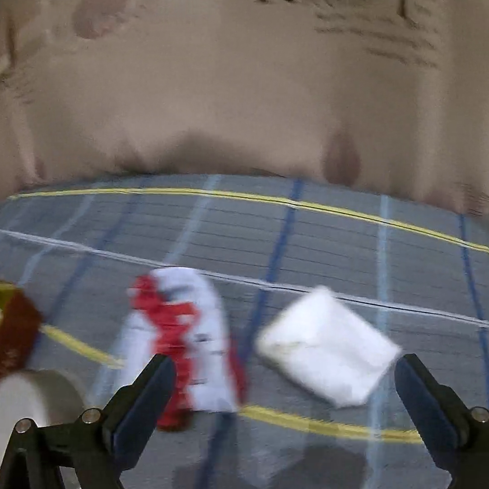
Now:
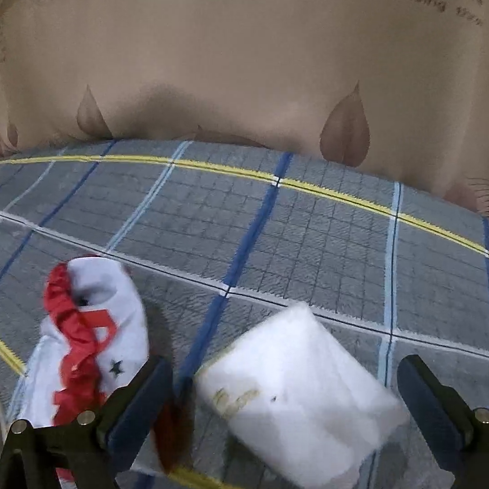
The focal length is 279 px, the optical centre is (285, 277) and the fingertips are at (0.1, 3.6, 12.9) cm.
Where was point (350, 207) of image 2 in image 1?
[351, 219]
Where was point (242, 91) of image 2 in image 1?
[257, 132]
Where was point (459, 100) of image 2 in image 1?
[427, 125]
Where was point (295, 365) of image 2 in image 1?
[323, 330]
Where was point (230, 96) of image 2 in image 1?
[248, 137]
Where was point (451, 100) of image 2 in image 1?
[421, 126]
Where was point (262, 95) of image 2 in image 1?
[273, 135]
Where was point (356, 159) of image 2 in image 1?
[351, 179]
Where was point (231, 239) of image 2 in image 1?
[264, 250]
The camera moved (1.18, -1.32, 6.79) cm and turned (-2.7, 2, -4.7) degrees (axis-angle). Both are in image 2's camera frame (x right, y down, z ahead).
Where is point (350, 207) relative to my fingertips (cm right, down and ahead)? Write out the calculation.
Match in image 1: (351, 219)
Lens distortion: small
Corrected for the turn = (351, 219) rotated by (2.7, -2, 4.7) degrees = (347, 211)
Disparity in y = 211 - 207 = 4 px, too small to triangulate
Depth ≈ 21.4 cm
Right of the camera ≈ 5.2 cm
Down from the camera ≈ -5.6 cm
From the fingertips = (right, down, depth) - fingertips = (5.2, -5.6, 21.4) - (0.1, 3.6, 12.9) = (5.1, -9.2, 8.5) cm
Between the fingers? no
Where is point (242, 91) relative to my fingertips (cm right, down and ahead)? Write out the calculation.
Match in image 1: (257, 132)
Lens distortion: too large to triangulate
Depth ≈ 20.6 cm
Right of the camera ≈ -3.8 cm
Down from the camera ≈ -16.5 cm
From the fingertips = (right, down, depth) - fingertips = (-3.8, -16.5, 20.6) - (0.1, 3.6, 12.9) = (-3.9, -20.1, 7.7) cm
Between the fingers? no
